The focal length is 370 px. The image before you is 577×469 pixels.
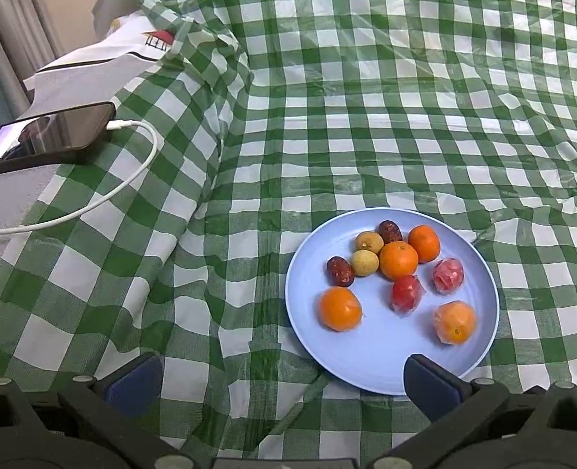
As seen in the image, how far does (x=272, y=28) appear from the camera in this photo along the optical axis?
0.545m

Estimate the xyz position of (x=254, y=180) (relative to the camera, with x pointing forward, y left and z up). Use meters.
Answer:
(0.455, 0.042, 0.067)

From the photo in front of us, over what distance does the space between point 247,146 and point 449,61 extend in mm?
382

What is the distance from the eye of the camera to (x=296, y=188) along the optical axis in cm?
44.0

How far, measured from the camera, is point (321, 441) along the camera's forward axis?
25.6 cm

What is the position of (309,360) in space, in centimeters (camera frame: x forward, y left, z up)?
(29.4, -1.8, -10.4)

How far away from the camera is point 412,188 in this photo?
0.437 m

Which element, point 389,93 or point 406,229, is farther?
point 389,93

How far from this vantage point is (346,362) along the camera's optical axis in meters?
0.296

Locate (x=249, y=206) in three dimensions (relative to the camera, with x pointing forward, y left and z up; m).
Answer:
(0.428, 0.045, 0.033)

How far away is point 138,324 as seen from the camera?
249mm

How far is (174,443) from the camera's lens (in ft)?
0.702

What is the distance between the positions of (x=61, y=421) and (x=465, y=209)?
437 millimetres

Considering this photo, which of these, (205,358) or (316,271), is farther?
(316,271)

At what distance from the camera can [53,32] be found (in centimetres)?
73.0

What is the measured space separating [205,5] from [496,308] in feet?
2.004

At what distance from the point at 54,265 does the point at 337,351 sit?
23.5 cm

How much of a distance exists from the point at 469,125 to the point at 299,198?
309mm

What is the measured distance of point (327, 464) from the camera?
5.7cm

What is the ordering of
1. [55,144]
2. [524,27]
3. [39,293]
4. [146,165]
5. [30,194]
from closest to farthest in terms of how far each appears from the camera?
[39,293] < [30,194] < [55,144] < [146,165] < [524,27]

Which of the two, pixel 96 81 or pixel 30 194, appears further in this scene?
pixel 96 81

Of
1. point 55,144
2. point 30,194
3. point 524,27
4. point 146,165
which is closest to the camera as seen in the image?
point 30,194

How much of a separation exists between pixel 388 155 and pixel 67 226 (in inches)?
15.48
